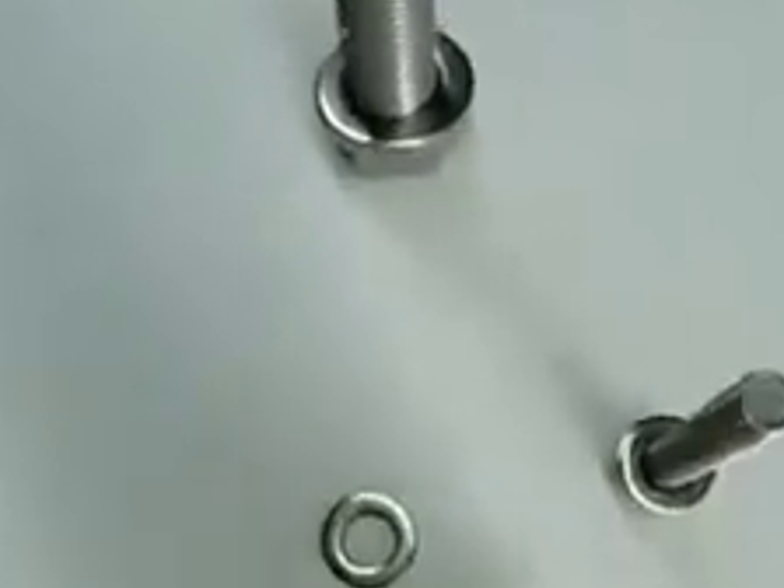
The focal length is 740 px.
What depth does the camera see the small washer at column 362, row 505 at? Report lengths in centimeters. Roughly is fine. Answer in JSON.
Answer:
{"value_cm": 15}
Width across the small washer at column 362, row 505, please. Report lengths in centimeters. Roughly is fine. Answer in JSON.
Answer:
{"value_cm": 2}
